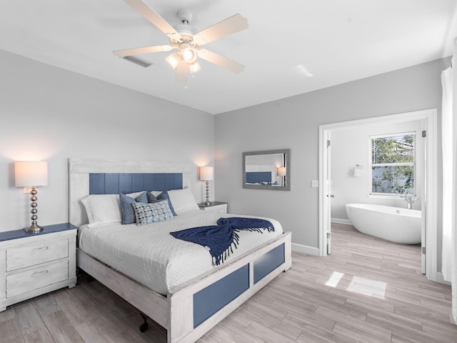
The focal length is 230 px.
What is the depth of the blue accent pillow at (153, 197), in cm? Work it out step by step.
Edges: (146, 198), (158, 198)
Real size ≈ 16.3 cm
Apparent size = 158 - 146 = 12 px
Distance from the camera = focal length · real size / apparent size = 230 · 16.3 / 12 = 312.4 cm
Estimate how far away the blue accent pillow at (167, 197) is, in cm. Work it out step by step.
Edges: (164, 190), (174, 216)
Real size ≈ 41.4 cm
Apparent size = √((174 - 164)² + (216 - 190)²) = 28 px
Distance from the camera = focal length · real size / apparent size = 230 · 41.4 / 28 = 340.1 cm
